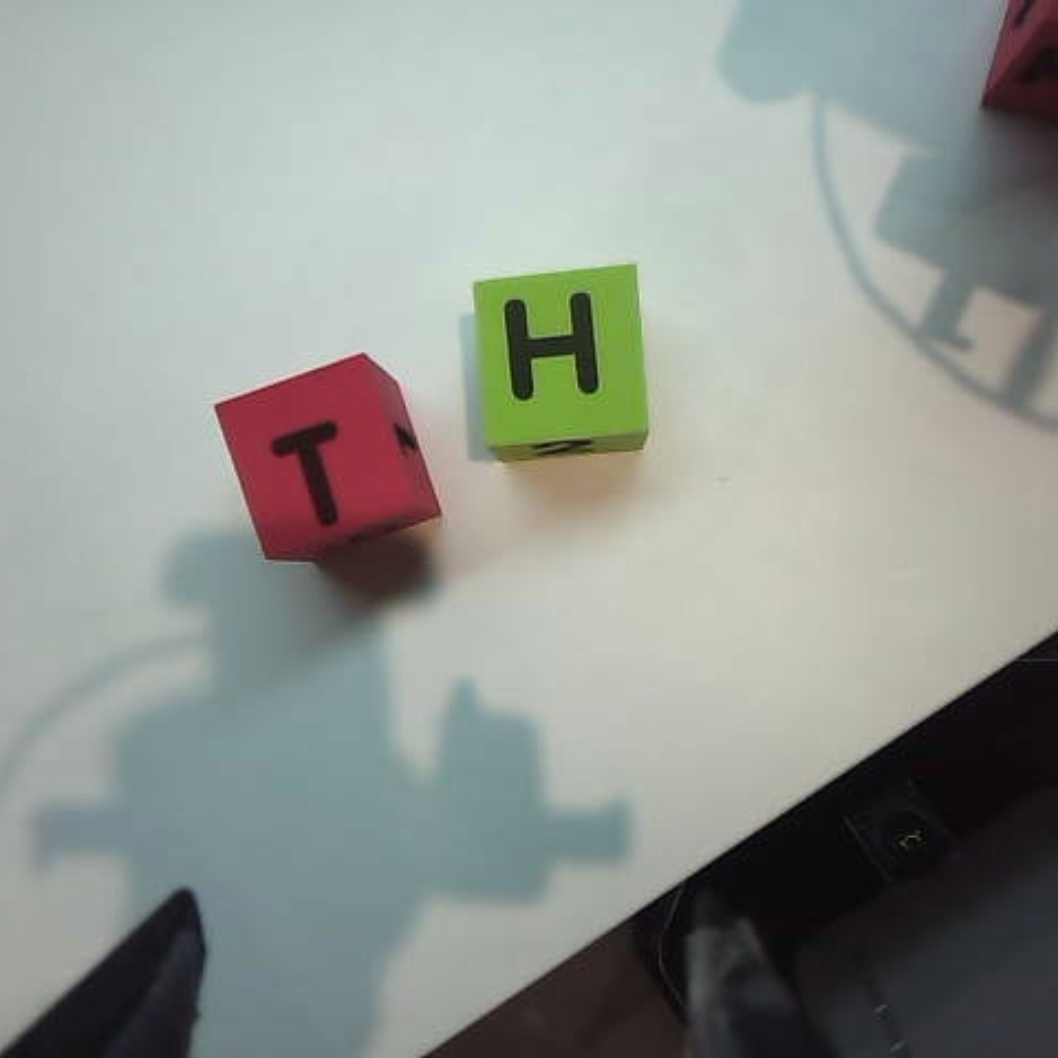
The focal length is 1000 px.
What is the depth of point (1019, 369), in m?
0.34
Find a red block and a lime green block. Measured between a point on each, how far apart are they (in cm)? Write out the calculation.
Red block: at (322, 441), depth ~ 30.8 cm
Lime green block: at (556, 331), depth ~ 30.4 cm
Gap in the image plane ~ 7.9 cm
Depth gap = 30.8 - 30.4 = 0.4 cm
Total distance = sqrt(gap in the image plane**2 + depth gap**2) = sqrt(7.9**2 + 0.4**2) = 7.9 cm
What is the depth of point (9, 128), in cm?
37.0
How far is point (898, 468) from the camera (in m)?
0.34
